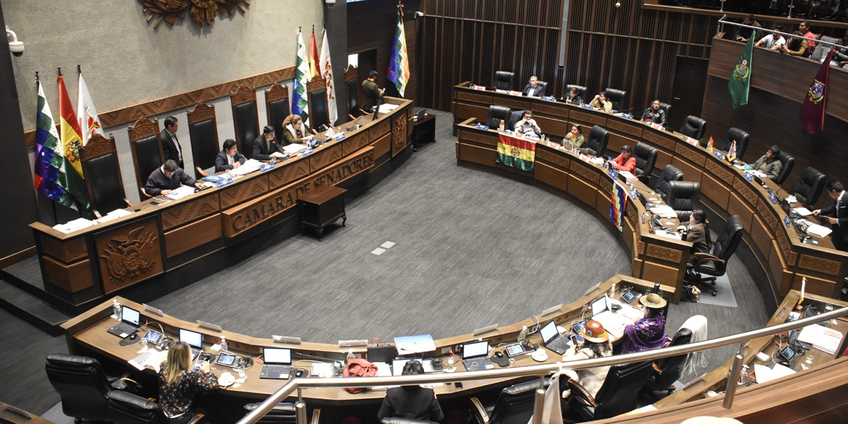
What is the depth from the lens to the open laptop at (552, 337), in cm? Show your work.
Opposite edges: (543, 326), (564, 353)
Physical size across the line of sight ≈ 28.5 cm
Apparent size = √((564 − 543)² + (353 − 326)²) = 34 px
Focal length ≈ 650 px
Distance = focal length × physical size ÷ apparent size = 650 × 28.5 ÷ 34 = 544.9 cm
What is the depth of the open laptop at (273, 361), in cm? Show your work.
Opposite edges: (261, 368), (291, 368)
Physical size across the line of sight ≈ 23.2 cm
Apparent size = 291 − 261 = 30 px
Distance = focal length × physical size ÷ apparent size = 650 × 23.2 ÷ 30 = 502.7 cm
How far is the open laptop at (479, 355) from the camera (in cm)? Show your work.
Opposite edges: (461, 357), (489, 352)
Physical size across the line of sight ≈ 22.6 cm
Apparent size = √((489 − 461)² + (357 − 352)²) = 28 px
Distance = focal length × physical size ÷ apparent size = 650 × 22.6 ÷ 28 = 524.6 cm
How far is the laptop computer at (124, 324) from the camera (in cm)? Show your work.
Opposite edges: (134, 309), (119, 337)
Physical size across the line of sight ≈ 26.3 cm
Apparent size = √((134 − 119)² + (337 − 309)²) = 32 px
Distance = focal length × physical size ÷ apparent size = 650 × 26.3 ÷ 32 = 534.2 cm
